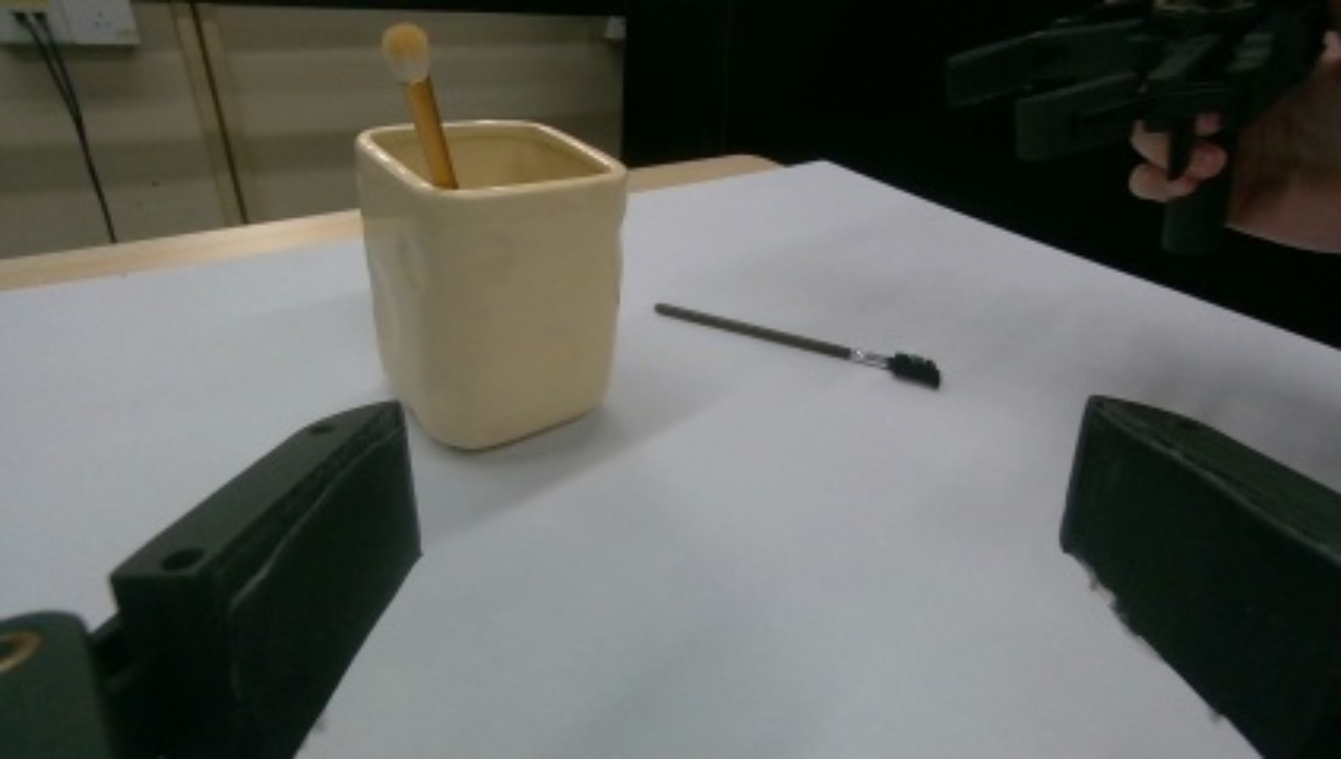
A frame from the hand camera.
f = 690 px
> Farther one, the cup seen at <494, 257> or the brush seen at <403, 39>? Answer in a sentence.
Comparing the brush seen at <403, 39> and the cup seen at <494, 257>, the more distant object is the cup.
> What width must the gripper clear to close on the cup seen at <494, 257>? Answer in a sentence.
The cup seen at <494, 257> measures 10cm across.
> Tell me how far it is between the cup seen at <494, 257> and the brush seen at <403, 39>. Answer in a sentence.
A string stretched from the cup seen at <494, 257> to the brush seen at <403, 39> would measure 7cm.
